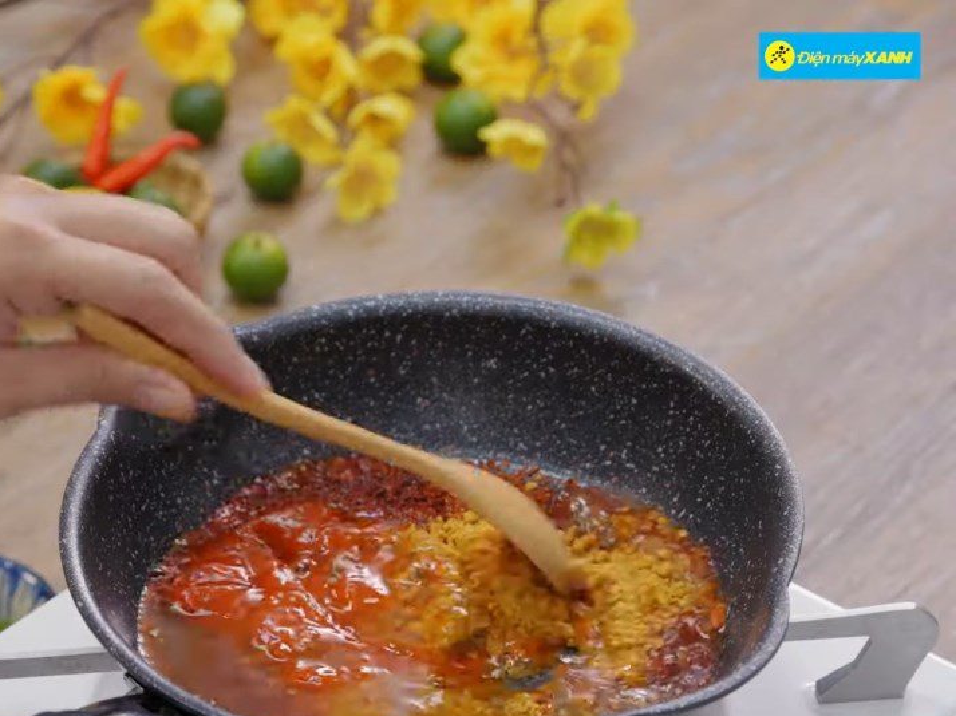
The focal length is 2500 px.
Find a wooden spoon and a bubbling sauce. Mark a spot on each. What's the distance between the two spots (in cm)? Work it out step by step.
Wooden spoon: at (360, 442), depth ≈ 81.3 cm
Bubbling sauce: at (425, 609), depth ≈ 85.0 cm
Offset across the image ≈ 5.9 cm
Depth offset = 85.0 - 81.3 = 3.7 cm
Distance = √(offset across the image² + depth offset²) = √(5.9² + 3.7²) = 7.0 cm
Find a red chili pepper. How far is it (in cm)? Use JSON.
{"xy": [102, 131], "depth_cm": 120.2}
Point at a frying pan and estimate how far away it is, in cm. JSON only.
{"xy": [465, 414], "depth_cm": 93.8}
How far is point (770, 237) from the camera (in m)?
1.20
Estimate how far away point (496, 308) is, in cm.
90.3
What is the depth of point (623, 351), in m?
0.89
